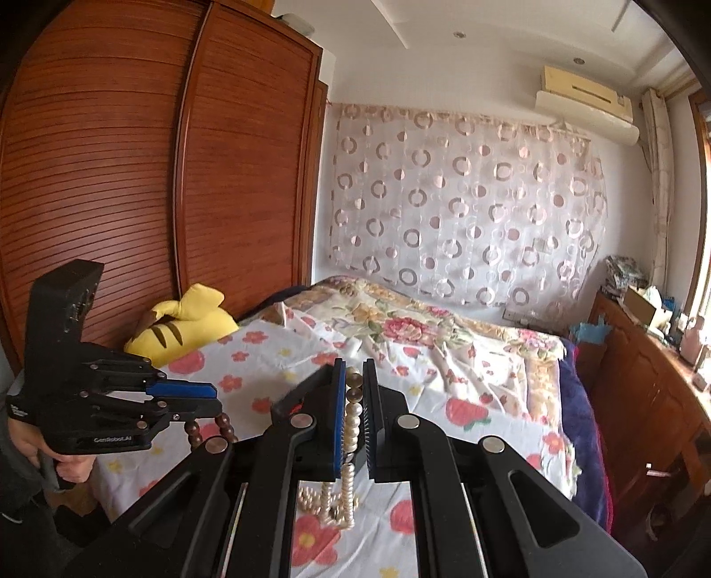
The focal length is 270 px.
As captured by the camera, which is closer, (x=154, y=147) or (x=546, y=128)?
(x=154, y=147)

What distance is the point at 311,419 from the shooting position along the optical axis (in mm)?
77

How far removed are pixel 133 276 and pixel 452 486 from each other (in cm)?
100.5

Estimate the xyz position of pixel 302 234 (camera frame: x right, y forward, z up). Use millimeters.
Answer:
(-282, 1459, 361)

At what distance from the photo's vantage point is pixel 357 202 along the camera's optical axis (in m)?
2.21

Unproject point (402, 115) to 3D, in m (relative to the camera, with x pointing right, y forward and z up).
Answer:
(0.384, 1.803, 1.465)

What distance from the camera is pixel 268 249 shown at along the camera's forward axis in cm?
126.3

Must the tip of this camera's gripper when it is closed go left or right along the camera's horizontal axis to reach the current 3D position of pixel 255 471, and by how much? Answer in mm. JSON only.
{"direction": "left", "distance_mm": 26}

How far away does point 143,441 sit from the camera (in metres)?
0.11

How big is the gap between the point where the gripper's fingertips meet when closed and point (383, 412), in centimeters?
4.5

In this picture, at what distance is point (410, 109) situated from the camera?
175.6cm

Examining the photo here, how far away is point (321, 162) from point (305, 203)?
109.9 centimetres

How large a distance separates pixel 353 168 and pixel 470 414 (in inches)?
85.30

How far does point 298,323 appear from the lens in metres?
1.02

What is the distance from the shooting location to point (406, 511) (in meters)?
0.24

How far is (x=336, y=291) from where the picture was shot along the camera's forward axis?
1.45 meters

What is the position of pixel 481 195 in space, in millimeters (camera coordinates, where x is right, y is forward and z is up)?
(940, 1757, 768)

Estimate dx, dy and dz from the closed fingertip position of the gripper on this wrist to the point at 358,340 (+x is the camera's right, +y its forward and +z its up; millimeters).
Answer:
(16, 959, -125)

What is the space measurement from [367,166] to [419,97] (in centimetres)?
76.0

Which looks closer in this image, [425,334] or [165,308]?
[165,308]

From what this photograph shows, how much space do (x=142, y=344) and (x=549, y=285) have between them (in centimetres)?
233.6

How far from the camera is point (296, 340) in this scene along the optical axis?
0.57m

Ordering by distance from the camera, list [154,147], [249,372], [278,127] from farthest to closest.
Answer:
[278,127], [154,147], [249,372]

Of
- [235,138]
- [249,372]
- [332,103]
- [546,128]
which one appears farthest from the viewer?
[332,103]

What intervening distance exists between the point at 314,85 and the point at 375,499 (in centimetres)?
162.3

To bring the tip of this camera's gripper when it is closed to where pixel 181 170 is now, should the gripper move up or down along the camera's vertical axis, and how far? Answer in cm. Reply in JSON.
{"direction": "up", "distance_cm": 47.0}

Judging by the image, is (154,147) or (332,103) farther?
(332,103)
